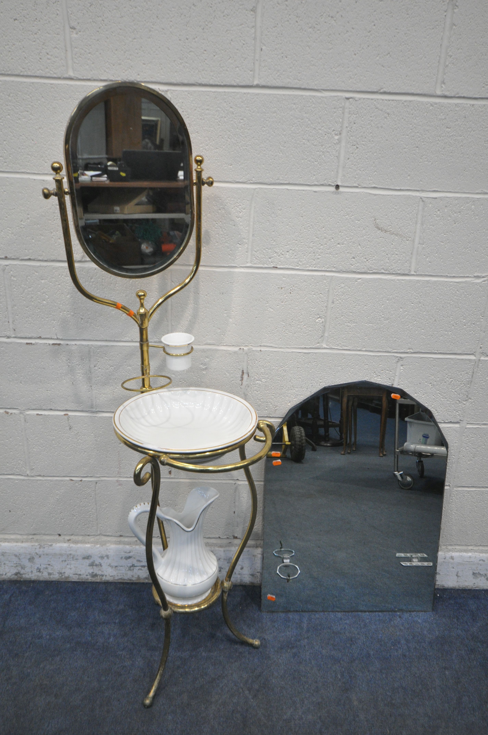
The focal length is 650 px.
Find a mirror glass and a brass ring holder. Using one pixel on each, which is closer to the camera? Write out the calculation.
Mirror glass: at (354, 503), depth: about 199.2 cm
Brass ring holder: at (195, 605), depth: about 176.9 cm
Compare the depths: 176.9 < 199.2
Answer: brass ring holder
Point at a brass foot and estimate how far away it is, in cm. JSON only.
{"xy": [163, 658], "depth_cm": 175.3}
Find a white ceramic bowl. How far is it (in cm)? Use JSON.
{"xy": [185, 420], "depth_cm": 168.3}
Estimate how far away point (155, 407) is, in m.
1.694
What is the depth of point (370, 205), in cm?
173.5
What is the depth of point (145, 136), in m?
1.563
